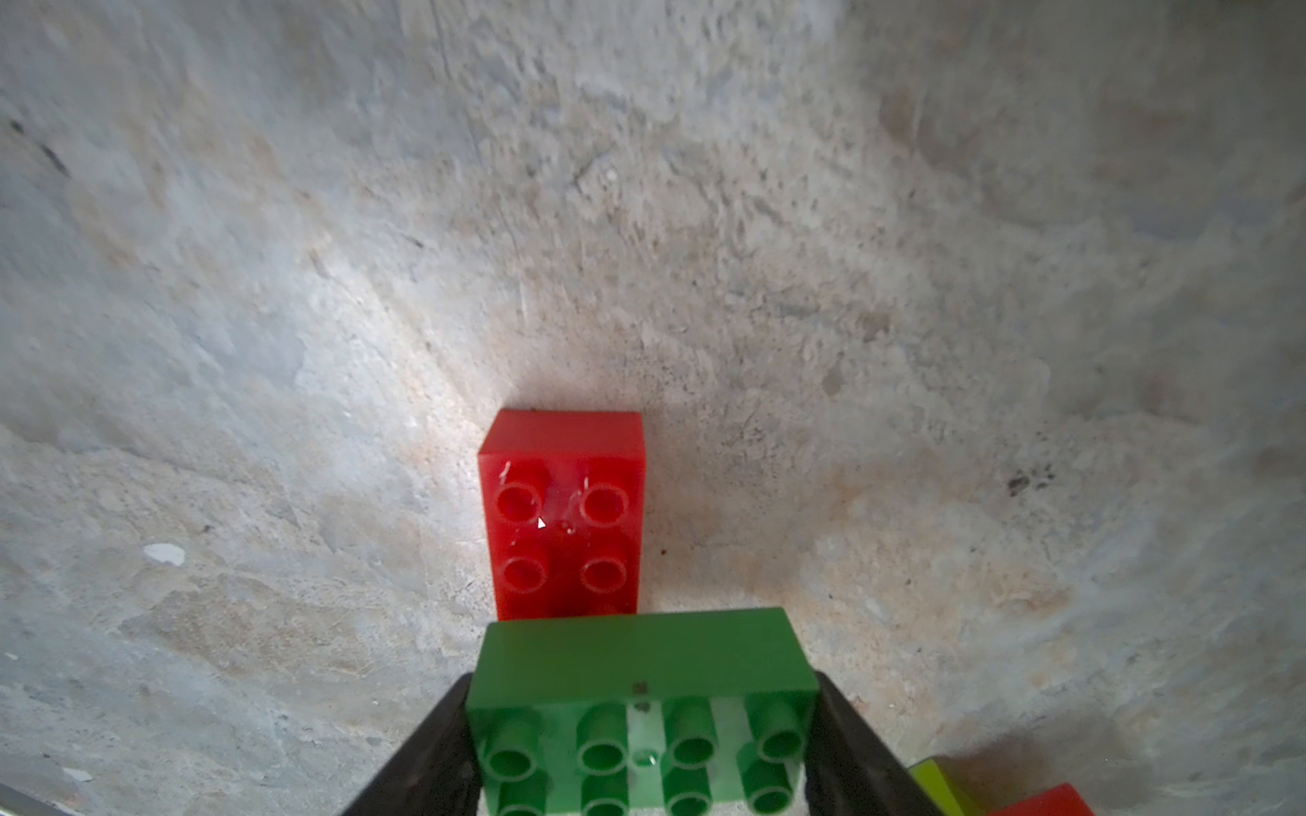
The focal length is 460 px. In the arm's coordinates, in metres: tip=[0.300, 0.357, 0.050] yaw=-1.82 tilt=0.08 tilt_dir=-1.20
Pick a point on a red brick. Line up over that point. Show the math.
Red brick: pixel (565, 508)
Going straight down, the gripper lands at: (637, 691)
Gap right in the picture ≈ -0.014 m
Gap up in the picture ≈ 0.036 m
Picture right, in the arm's axes = (cos(yaw), sin(yaw)) = (cos(-1.82), sin(-1.82)) = (-0.247, -0.969)
Picture up, in the arm's axes = (-sin(yaw), cos(yaw)) = (0.969, -0.247)
Move = gap right × picture right + gap up × picture up = -0.014 × (-0.247, -0.969) + 0.036 × (0.969, -0.247) = (0.038, 0.005) m
New position = tip + move = (0.300, 0.357) + (0.038, 0.005) = (0.338, 0.362) m
Length of the move = √(0.038² + 0.005²) = 0.038 m
Lined up before the move (within 0.02 m)? 0.038 ≥ 0.02, so no
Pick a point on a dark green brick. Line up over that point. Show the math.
Dark green brick: pixel (639, 658)
Going straight down, the gripper lands at: (637, 691)
Gap right in the picture ≈ 0.000 m
Gap up in the picture ≈ 0.013 m
Picture right, in the arm's axes = (cos(yaw), sin(yaw)) = (cos(-1.82), sin(-1.82)) = (-0.247, -0.969)
Picture up, in the arm's axes = (-sin(yaw), cos(yaw)) = (0.969, -0.247)
Move = gap right × picture right + gap up × picture up = 0.000 × (-0.247, -0.969) + 0.013 × (0.969, -0.247) = (0.013, -0.003) m
New position = tip + move = (0.300, 0.357) + (0.013, -0.003) = (0.313, 0.354) m
Length of the move = √(0.013² + (-0.003)²) = 0.013 m
Lined up before the move (within 0.02 m)? 0.013 < 0.02, so yes
